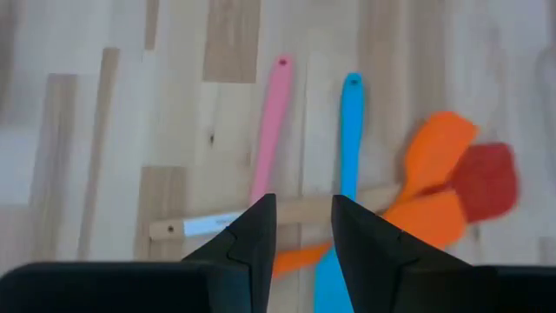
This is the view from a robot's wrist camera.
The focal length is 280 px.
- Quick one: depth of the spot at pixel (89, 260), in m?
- 0.222 m
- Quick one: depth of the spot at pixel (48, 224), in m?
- 0.225 m
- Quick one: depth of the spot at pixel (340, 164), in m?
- 0.235 m
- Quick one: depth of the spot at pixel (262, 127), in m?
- 0.237 m
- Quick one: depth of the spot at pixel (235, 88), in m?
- 0.241 m
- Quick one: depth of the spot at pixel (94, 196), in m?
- 0.228 m
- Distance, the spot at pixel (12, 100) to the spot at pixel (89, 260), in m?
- 0.150 m
